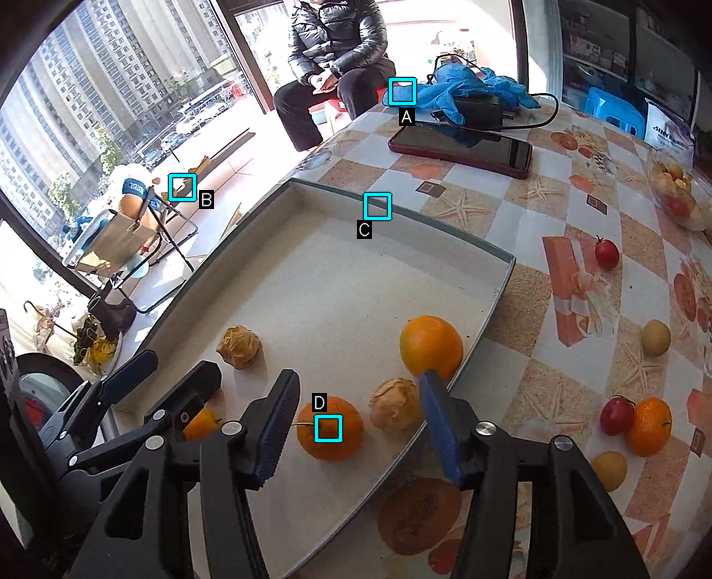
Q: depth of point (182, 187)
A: Its depth is about 1.332 m.
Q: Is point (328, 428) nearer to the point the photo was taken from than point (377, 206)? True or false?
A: True
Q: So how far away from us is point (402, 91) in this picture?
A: Maybe 0.312 m.
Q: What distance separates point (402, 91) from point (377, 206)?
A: About 0.271 m, straight-line.
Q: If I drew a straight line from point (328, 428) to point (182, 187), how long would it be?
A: Around 1.799 m, point to point.
